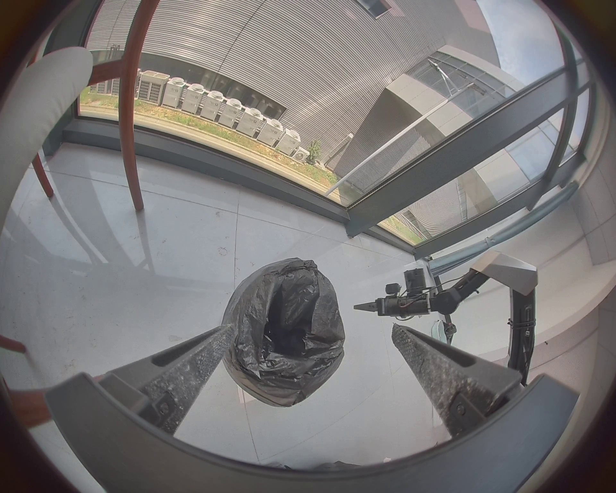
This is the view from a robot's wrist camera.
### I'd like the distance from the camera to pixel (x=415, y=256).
1944 mm, roughly.

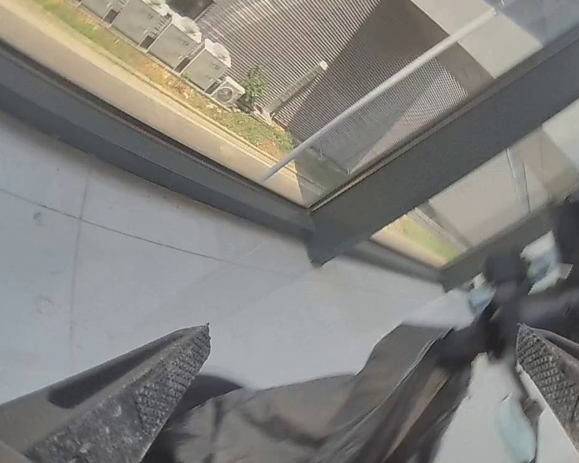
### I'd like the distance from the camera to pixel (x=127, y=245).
563 mm, roughly.

